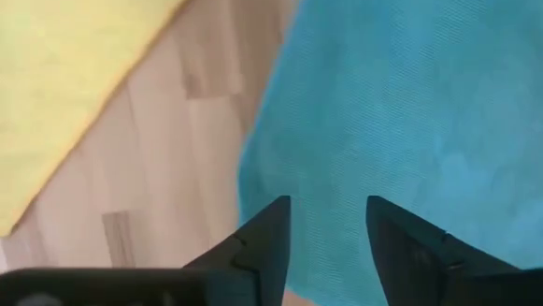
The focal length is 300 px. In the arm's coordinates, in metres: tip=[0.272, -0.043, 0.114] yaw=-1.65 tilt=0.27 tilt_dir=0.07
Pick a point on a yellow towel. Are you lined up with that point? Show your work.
Yellow towel: pixel (79, 29)
Spot straight below the gripper: (321, 164)
Offset right in the picture ≈ -0.185 m
Offset up in the picture ≈ 0.101 m
Picture right, in the arm's axes = (cos(yaw), sin(yaw)) = (cos(-1.65), sin(-1.65)) = (-0.079, -0.997)
Picture up, in the arm's axes = (-sin(yaw), cos(yaw)) = (0.997, -0.079)
Move = offset right × picture right + offset up × picture up = -0.185 × (-0.079, -0.997) + 0.101 × (0.997, -0.079) = (0.115, 0.176) m
Goal = tip + move = (0.272, -0.043) + (0.115, 0.176) = (0.387, 0.133) m
Distance to move = √(0.115² + 0.176²) = 0.210 m
Lined up (within 0.02 m)? 0.210 ≥ 0.02, so no
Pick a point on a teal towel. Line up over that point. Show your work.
Teal towel: pixel (431, 107)
Spot straight below the gripper: (321, 164)
Offset right in the picture ≈ 0.081 m
Offset up in the picture ≈ 0.043 m
Picture right, in the arm's axes = (cos(yaw), sin(yaw)) = (cos(-1.65), sin(-1.65)) = (-0.079, -0.997)
Picture up, in the arm's axes = (-sin(yaw), cos(yaw)) = (0.997, -0.079)
Move = offset right × picture right + offset up × picture up = 0.081 × (-0.079, -0.997) + 0.043 × (0.997, -0.079) = (0.036, -0.084) m
Goal = tip + move = (0.272, -0.043) + (0.036, -0.084) = (0.308, -0.127) m
Distance to move = √(0.036² + (-0.084)²) = 0.091 m
Already lined up (within 0.02 m)? 0.091 ≥ 0.02, so no
